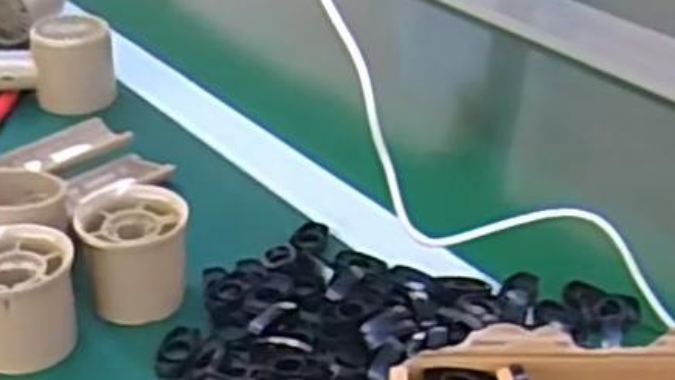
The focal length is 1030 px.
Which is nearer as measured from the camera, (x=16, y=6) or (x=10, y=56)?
(x=10, y=56)

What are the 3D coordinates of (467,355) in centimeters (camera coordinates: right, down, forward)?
(5.4, 6.9, 42.5)

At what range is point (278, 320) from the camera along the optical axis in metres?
0.52

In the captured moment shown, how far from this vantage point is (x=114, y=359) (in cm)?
51.3

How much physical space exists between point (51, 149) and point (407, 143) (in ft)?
4.19

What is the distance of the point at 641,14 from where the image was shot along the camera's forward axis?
1.48 m

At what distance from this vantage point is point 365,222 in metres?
0.63

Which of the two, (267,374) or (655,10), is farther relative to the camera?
(655,10)

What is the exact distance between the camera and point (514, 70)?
1.44 meters

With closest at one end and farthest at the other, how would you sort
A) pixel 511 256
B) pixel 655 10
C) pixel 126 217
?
pixel 126 217, pixel 511 256, pixel 655 10

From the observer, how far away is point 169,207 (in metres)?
0.54

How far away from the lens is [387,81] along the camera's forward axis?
1990 millimetres

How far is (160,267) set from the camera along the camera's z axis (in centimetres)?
52.1

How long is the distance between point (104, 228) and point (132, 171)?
118 millimetres

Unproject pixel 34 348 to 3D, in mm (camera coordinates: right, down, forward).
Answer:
(-145, 76, 489)

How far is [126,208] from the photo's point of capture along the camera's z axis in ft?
1.77

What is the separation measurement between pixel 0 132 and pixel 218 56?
1.51 m

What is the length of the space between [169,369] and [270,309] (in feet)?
0.20

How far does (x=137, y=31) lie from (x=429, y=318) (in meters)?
1.74

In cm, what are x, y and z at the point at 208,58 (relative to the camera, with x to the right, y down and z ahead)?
(-27.1, -27.7, 216.8)

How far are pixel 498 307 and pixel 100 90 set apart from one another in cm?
35.0

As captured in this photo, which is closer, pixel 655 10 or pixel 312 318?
pixel 312 318

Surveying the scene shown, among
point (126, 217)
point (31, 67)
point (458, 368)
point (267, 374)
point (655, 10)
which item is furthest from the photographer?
point (655, 10)
